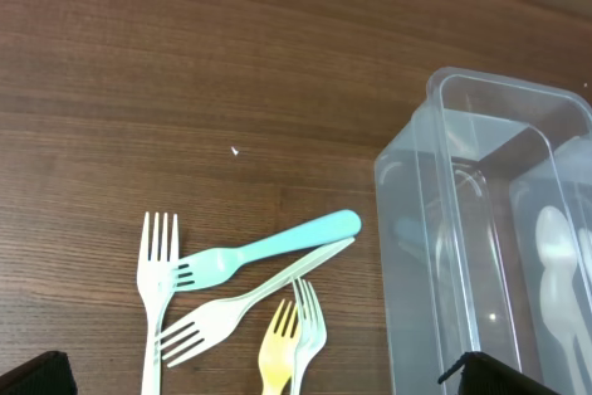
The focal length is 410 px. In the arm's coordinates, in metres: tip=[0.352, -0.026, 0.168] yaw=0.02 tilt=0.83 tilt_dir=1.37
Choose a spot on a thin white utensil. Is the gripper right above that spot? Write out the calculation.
Thin white utensil: pixel (205, 327)
Going straight down, the gripper lands at: (198, 372)
Offset right in the image ≈ 0.003 m
Offset up in the image ≈ 0.028 m
Image right, in the arm's axes = (cos(yaw), sin(yaw)) = (cos(0.02), sin(0.02)) = (1.000, 0.020)
Image up, in the arm's axes = (-sin(yaw), cos(yaw)) = (-0.020, 1.000)
Move = offset right * image right + offset up * image up = 0.003 * (1.000, 0.020) + 0.028 * (-0.020, 1.000) = (0.002, 0.028) m
New position = tip + move = (0.352, -0.026) + (0.002, 0.028) = (0.354, 0.002) m
Distance to move = sqrt(0.002^2 + 0.028^2) = 0.028 m
Lined up (within 0.02 m)? 0.028 >= 0.02, so no
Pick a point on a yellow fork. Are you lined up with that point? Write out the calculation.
Yellow fork: pixel (280, 341)
Going straight down, the gripper lands at: (198, 372)
Offset right in the image ≈ 0.054 m
Offset up in the image ≈ 0.020 m
Image right, in the arm's axes = (cos(yaw), sin(yaw)) = (cos(0.02), sin(0.02)) = (1.000, 0.020)
Image up, in the arm's axes = (-sin(yaw), cos(yaw)) = (-0.020, 1.000)
Move = offset right * image right + offset up * image up = 0.054 * (1.000, 0.020) + 0.020 * (-0.020, 1.000) = (0.054, 0.021) m
New position = tip + move = (0.352, -0.026) + (0.054, 0.021) = (0.406, -0.005) m
Distance to move = sqrt(0.054^2 + 0.021^2) = 0.058 m
Lined up (within 0.02 m)? 0.058 >= 0.02, so no
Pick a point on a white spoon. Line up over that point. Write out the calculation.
White spoon: pixel (562, 315)
Going straight down, the gripper lands at: (198, 372)
Offset right in the image ≈ 0.273 m
Offset up in the image ≈ 0.043 m
Image right, in the arm's axes = (cos(yaw), sin(yaw)) = (cos(0.02), sin(0.02)) = (1.000, 0.020)
Image up, in the arm's axes = (-sin(yaw), cos(yaw)) = (-0.020, 1.000)
Move = offset right * image right + offset up * image up = 0.273 * (1.000, 0.020) + 0.043 * (-0.020, 1.000) = (0.272, 0.048) m
New position = tip + move = (0.352, -0.026) + (0.272, 0.048) = (0.624, 0.022) m
Distance to move = sqrt(0.272^2 + 0.048^2) = 0.276 m
Lined up already (within 0.02 m)? 0.276 >= 0.02, so no
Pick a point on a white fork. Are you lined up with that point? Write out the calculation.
White fork: pixel (155, 276)
Going straight down, the gripper lands at: (198, 372)
Offset right in the image ≈ -0.033 m
Offset up in the image ≈ 0.061 m
Image right, in the arm's axes = (cos(yaw), sin(yaw)) = (cos(0.02), sin(0.02)) = (1.000, 0.020)
Image up, in the arm's axes = (-sin(yaw), cos(yaw)) = (-0.020, 1.000)
Move = offset right * image right + offset up * image up = -0.033 * (1.000, 0.020) + 0.061 * (-0.020, 1.000) = (-0.034, 0.060) m
New position = tip + move = (0.352, -0.026) + (-0.034, 0.060) = (0.318, 0.034) m
Distance to move = sqrt((-0.034)^2 + 0.060^2) = 0.069 m
Lined up (within 0.02 m)? 0.069 >= 0.02, so no
